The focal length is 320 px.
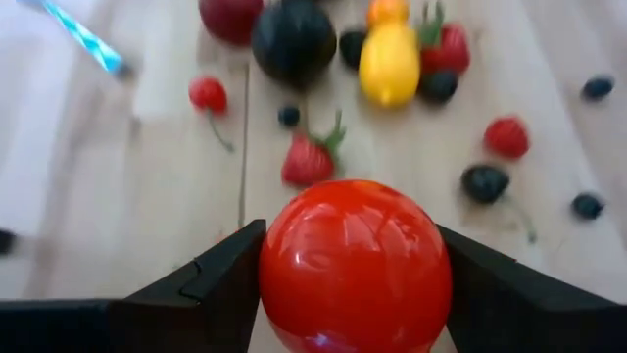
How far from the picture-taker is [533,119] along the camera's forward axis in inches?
8.41

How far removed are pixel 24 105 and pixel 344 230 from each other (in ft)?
0.955

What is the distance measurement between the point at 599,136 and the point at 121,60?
344mm

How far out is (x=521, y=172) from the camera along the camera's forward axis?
199 millimetres

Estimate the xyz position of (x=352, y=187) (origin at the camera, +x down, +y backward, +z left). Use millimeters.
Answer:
(2, -85, -10)

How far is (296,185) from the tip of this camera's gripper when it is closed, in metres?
0.095

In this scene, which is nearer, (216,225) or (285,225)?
(285,225)

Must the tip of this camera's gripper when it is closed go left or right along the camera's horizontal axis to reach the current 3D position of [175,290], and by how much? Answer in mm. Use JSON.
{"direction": "left", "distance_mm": 37}

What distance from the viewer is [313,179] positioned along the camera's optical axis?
18.9cm

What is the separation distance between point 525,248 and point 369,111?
12.8 cm

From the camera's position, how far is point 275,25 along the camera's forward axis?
195 millimetres

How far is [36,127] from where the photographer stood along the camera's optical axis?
0.232 meters

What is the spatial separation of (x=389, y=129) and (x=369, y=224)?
151 millimetres

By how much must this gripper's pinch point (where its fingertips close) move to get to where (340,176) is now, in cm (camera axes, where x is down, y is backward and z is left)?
(-2.1, -9.5, -0.5)

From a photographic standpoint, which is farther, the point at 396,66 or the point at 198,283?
the point at 396,66

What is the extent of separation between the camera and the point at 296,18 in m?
0.195

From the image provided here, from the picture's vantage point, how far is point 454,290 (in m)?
0.083

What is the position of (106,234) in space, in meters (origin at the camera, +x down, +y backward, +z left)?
(0.035, -0.198, 0.132)

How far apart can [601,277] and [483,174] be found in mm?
84

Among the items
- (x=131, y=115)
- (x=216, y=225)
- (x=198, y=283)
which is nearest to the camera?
(x=198, y=283)

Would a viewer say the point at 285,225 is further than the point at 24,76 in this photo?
No

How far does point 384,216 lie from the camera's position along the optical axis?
0.078 meters

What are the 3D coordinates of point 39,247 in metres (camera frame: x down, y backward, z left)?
(0.042, -0.196, 0.173)

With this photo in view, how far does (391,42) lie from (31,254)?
0.865ft

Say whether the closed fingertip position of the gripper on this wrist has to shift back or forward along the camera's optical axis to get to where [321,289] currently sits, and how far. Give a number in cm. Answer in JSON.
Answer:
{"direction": "back", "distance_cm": 3.7}

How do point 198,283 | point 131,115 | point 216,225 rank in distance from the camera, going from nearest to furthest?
point 198,283 → point 216,225 → point 131,115

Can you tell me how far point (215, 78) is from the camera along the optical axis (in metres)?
0.221
